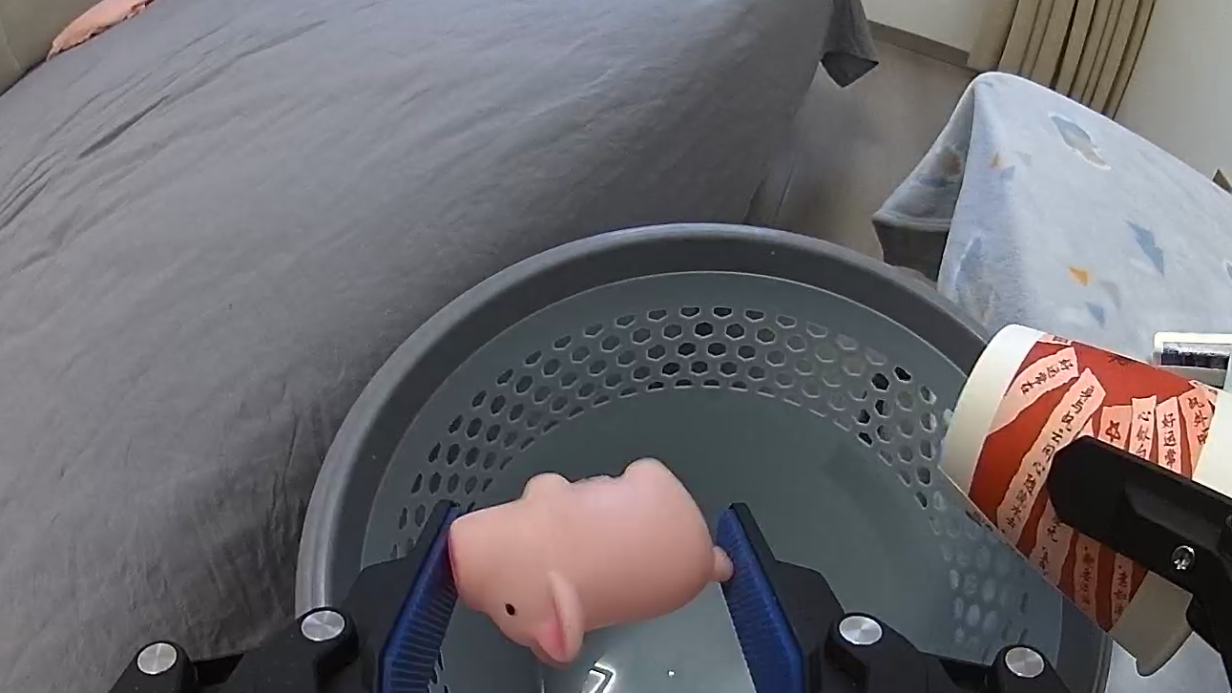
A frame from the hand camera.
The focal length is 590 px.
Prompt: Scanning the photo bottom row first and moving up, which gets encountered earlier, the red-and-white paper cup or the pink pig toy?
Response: The pink pig toy.

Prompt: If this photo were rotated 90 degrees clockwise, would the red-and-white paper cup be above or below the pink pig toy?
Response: Below.

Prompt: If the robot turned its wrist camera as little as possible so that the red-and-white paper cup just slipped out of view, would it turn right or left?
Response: Left.

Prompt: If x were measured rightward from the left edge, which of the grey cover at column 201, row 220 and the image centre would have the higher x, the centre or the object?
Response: The centre.

